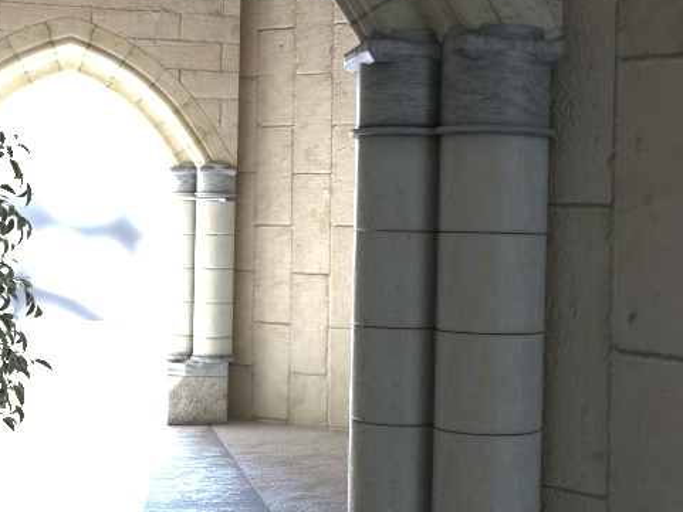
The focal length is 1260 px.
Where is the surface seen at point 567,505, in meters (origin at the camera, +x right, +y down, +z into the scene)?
(0.54, 0.60, 2.97)

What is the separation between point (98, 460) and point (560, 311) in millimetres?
4667

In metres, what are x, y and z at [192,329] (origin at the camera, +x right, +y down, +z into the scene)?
(-1.01, 0.51, 8.68)

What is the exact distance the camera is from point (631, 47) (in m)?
2.84

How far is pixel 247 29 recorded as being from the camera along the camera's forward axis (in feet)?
28.9

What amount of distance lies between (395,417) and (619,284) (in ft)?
2.02

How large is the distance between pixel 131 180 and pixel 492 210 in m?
7.72

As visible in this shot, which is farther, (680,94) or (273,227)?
(273,227)

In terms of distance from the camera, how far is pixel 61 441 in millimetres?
7760

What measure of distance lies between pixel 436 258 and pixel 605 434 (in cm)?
57

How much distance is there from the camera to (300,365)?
8565 mm

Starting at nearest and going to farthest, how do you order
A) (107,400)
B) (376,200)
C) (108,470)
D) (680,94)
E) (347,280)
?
(680,94)
(376,200)
(108,470)
(347,280)
(107,400)

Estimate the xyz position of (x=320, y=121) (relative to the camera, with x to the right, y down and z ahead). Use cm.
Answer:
(-14, -91, 848)

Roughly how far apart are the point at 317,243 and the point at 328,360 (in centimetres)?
79

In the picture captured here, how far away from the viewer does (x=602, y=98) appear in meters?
2.90

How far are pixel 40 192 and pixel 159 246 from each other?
1.02m

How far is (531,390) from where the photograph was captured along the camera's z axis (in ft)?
9.50

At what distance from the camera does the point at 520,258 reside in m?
2.87

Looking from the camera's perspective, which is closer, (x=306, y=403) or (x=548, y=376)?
(x=548, y=376)

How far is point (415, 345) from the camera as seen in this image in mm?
2987

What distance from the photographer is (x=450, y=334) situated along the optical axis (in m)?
2.91

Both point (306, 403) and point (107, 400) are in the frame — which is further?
point (107, 400)

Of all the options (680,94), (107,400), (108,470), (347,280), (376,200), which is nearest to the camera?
(680,94)
